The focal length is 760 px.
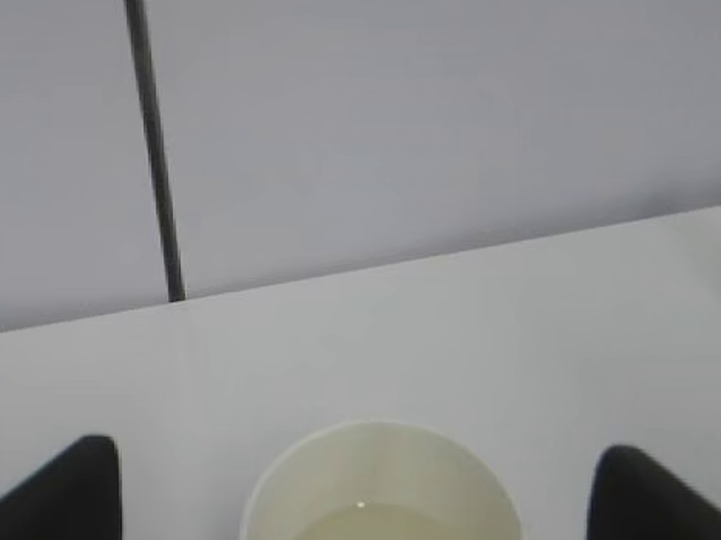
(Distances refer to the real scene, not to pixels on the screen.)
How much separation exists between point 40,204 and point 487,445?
0.761 ft

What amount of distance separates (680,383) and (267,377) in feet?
0.638

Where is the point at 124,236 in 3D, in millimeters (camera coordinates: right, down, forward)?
(-118, -17, 378)

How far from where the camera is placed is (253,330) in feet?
1.260

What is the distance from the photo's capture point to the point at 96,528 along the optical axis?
107 millimetres

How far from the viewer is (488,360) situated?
37.1cm

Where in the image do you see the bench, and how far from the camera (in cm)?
(629,330), 39.4 cm

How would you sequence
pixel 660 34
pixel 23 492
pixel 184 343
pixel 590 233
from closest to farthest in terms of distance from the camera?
pixel 23 492, pixel 184 343, pixel 660 34, pixel 590 233

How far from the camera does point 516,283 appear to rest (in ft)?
1.394

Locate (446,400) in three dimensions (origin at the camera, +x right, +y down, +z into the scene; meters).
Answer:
(0.040, 0.060, 0.347)

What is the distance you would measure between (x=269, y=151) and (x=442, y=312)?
122mm

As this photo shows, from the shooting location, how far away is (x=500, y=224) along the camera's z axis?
1.523 ft

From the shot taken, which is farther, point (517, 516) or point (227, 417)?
point (227, 417)

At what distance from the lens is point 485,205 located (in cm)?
45.1

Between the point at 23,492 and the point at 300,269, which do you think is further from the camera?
the point at 300,269

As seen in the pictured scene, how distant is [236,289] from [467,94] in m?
0.163

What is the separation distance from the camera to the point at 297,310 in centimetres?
39.8

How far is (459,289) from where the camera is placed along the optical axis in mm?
419
